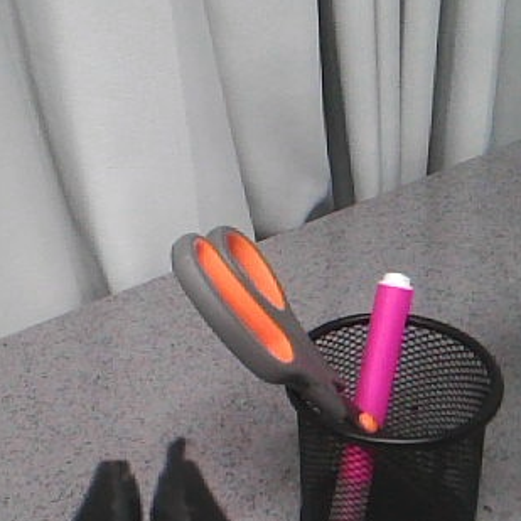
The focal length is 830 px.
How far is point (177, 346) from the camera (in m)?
0.551
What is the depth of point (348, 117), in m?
0.682
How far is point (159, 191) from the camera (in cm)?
59.1
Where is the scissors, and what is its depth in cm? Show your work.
Pixel: (225, 275)
Edges: (199, 235), (310, 402)
Apparent size = sqrt((310 - 199)^2 + (402 - 235)^2) = 201 px
True size: about 8.2 cm
Distance = focal length * true size / apparent size = 830 * 8.2 / 201 = 33.9 cm
